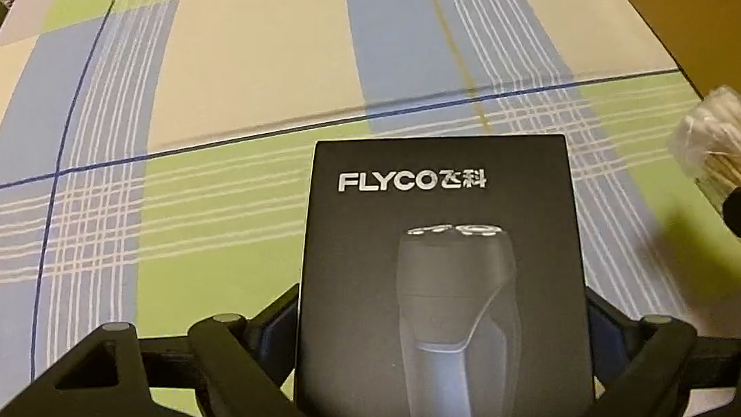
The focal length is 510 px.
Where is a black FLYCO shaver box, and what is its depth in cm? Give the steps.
Position in the image: (443, 312)
Edges: (301, 285), (583, 285)
Apparent size = 583 - 301 = 282 px
Physical size ≈ 7.5 cm
Depth = focal length * physical size / apparent size = 510 * 7.5 / 282 = 13.6 cm
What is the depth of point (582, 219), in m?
0.280
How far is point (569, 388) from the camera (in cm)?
11.6
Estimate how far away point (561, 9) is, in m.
0.400
